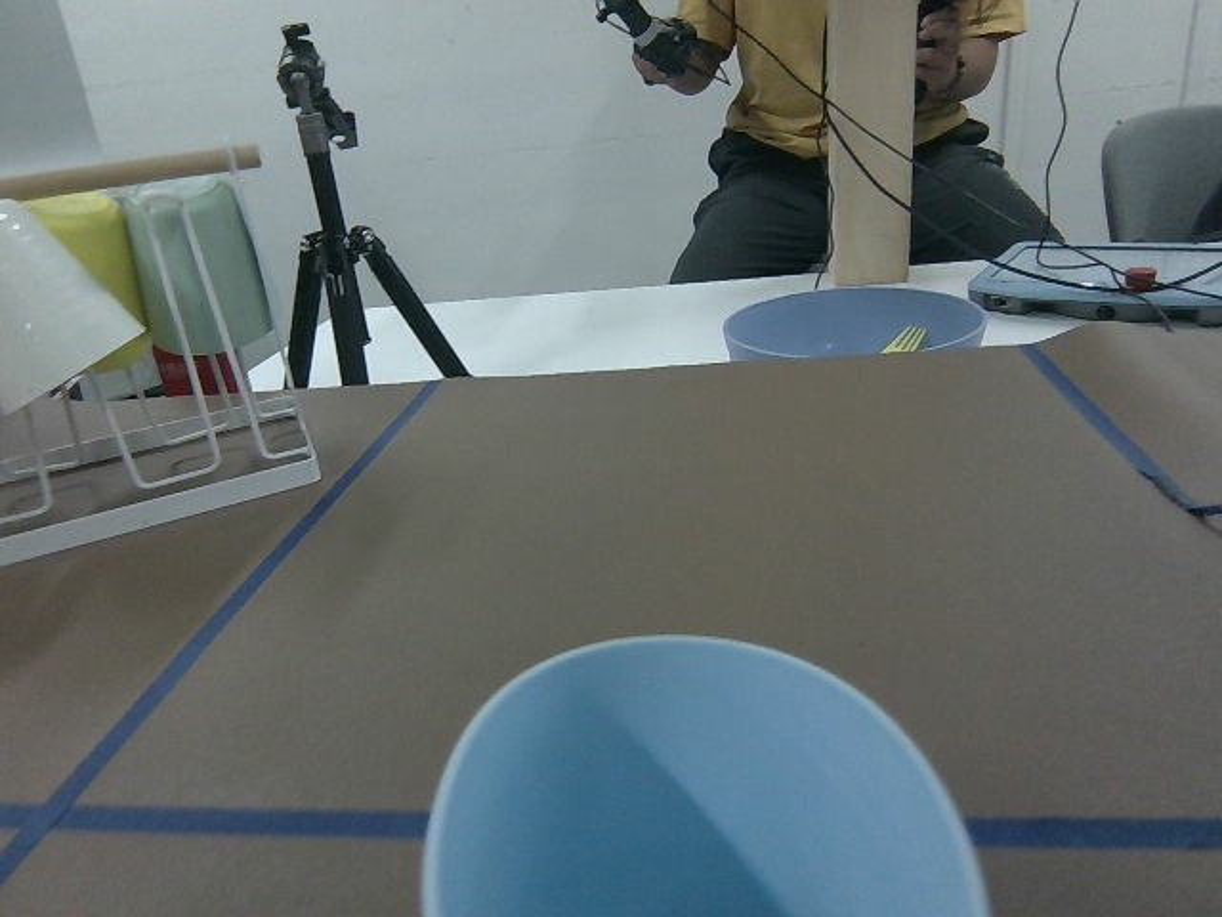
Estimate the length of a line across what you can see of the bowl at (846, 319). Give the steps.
True span: about 19.8 cm
Opposite edges: (724, 329), (985, 312)
Span in pixels = sqrt((985 - 724)^2 + (329 - 312)^2) = 262 px
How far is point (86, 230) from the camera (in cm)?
45.6
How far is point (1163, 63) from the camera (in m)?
2.159
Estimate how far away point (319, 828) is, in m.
0.262
